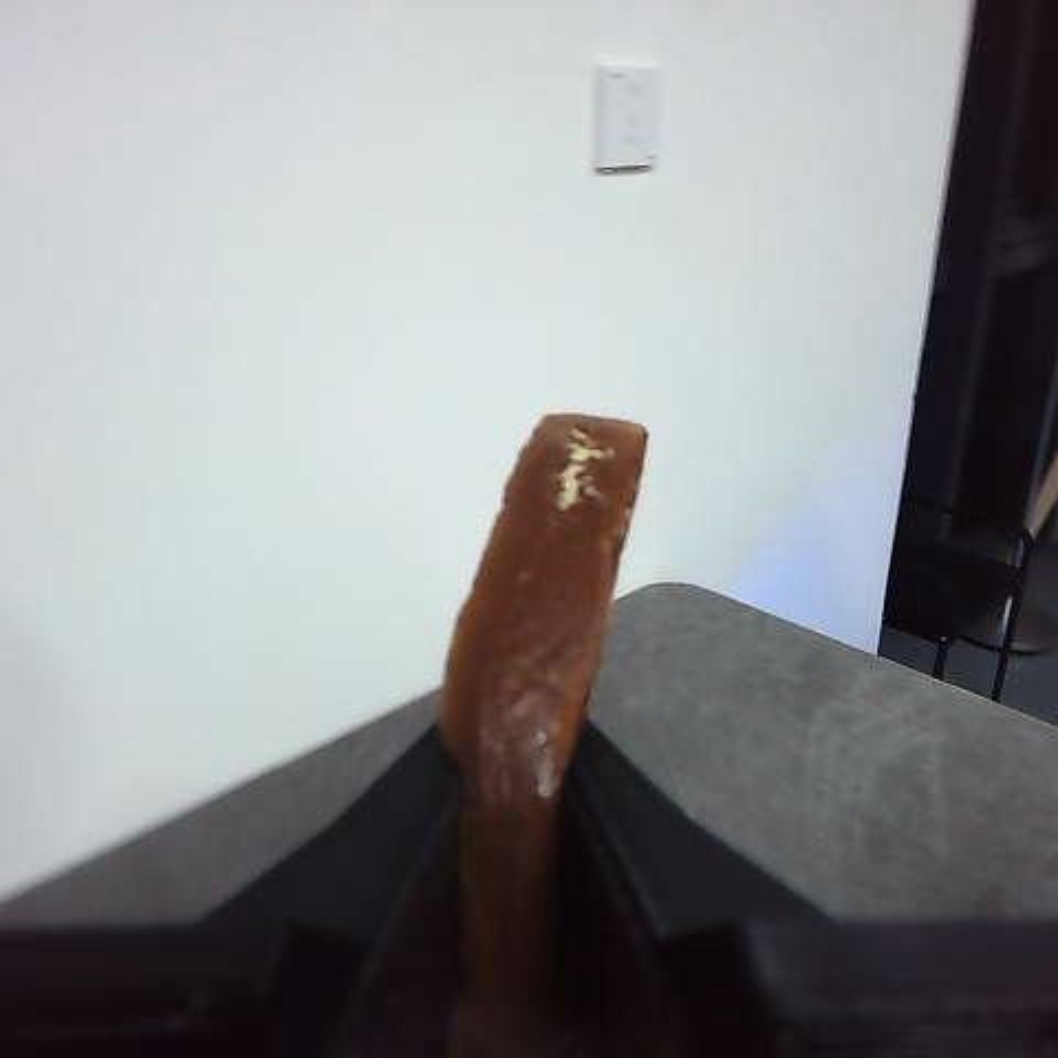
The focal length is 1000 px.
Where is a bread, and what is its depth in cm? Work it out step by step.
Location: (549, 554)
Edge pixels: (441, 725), (576, 744)
Size in pixels = √((576 - 441)² + (744 - 725)²) = 136 px
True size ≈ 1.5 cm
Distance = focal length × true size / size in pixels = 1000 × 1.5 / 136 = 11.0 cm
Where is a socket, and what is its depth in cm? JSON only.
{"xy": [627, 113], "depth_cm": 94.6}
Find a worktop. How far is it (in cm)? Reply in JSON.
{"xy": [847, 752], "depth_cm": 89.3}
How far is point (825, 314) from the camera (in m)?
1.321
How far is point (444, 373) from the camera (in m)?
0.878
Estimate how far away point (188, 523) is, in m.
0.742
